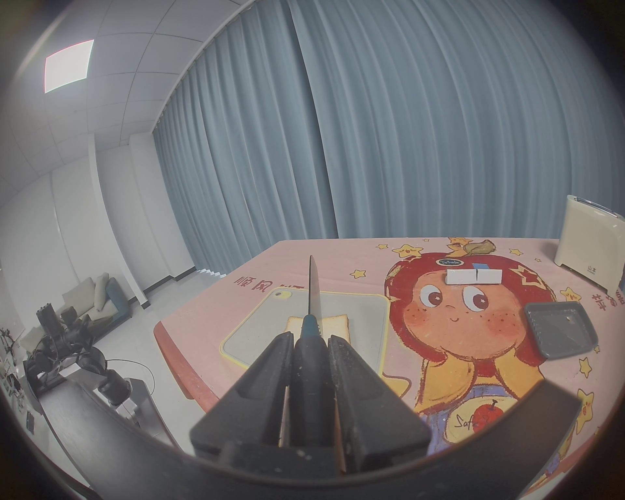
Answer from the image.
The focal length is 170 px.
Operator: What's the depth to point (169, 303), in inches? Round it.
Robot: roughly 78 inches
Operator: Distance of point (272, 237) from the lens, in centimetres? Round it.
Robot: roughly 153 centimetres
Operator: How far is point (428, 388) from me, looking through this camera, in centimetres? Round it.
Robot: roughly 13 centimetres
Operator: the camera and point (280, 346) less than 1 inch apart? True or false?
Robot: false
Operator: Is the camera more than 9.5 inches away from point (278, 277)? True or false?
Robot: true
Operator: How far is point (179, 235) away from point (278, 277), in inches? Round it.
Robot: roughly 128 inches
